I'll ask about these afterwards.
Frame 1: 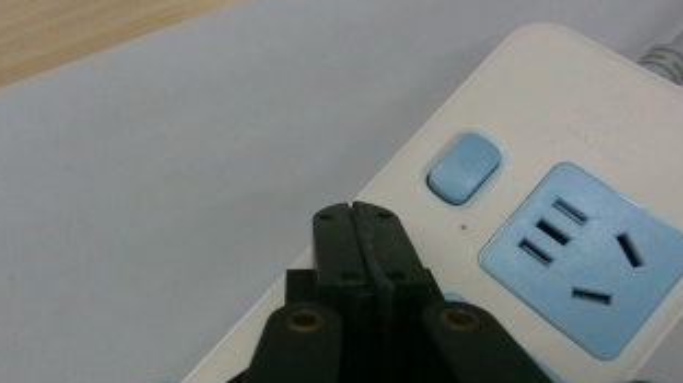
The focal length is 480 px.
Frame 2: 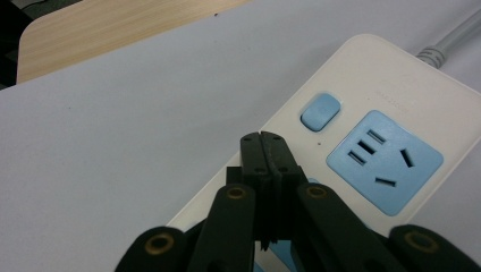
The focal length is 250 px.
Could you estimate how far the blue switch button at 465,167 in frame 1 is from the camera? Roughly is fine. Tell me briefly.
Estimated at 0.11 m.
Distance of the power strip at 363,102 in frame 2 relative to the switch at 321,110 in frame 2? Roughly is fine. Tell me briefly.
About 0.02 m.
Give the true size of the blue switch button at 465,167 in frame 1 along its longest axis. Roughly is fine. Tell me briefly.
around 0.02 m
